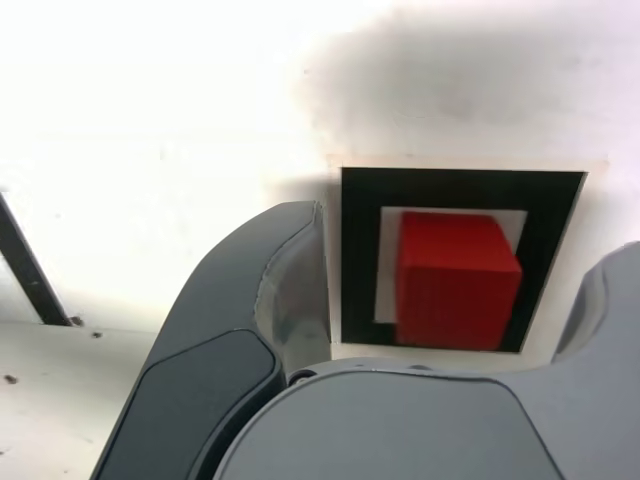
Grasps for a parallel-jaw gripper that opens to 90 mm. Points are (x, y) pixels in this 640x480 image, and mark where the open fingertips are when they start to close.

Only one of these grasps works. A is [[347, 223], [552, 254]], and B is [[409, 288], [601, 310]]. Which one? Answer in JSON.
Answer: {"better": "A", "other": "finger_hits_object"}

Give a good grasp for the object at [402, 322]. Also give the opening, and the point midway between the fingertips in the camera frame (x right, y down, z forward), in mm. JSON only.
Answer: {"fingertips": [[358, 277], [527, 274]], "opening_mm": 75, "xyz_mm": [56, 16, 177]}

